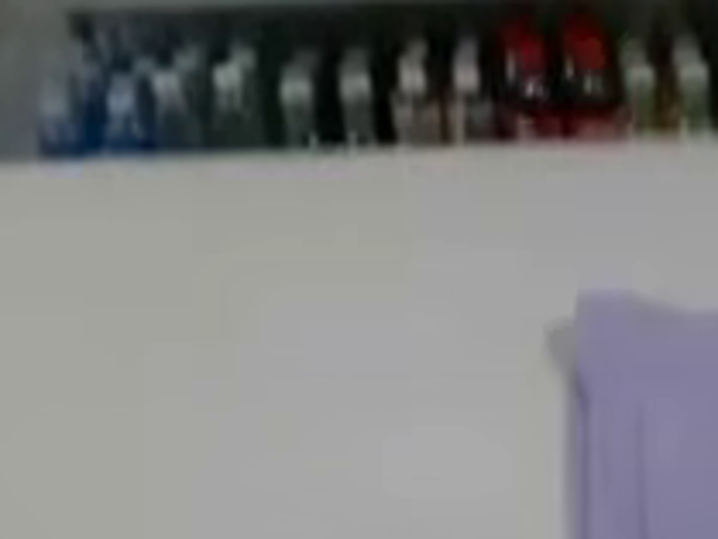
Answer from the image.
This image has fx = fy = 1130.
The image puts pixel (664, 386) at a depth of 16.8 in.
Looking through the camera, pixel (252, 118) is about 56.7 in away.
From the lens, pixel (259, 36) is about 62.7 in away.
The additional distance from the camera to pixel (499, 56), beyond pixel (18, 496), is 41.7 in.
The scene depth at pixel (159, 461) is 16.8 in.
The scene depth at pixel (444, 478) is 15.6 in.
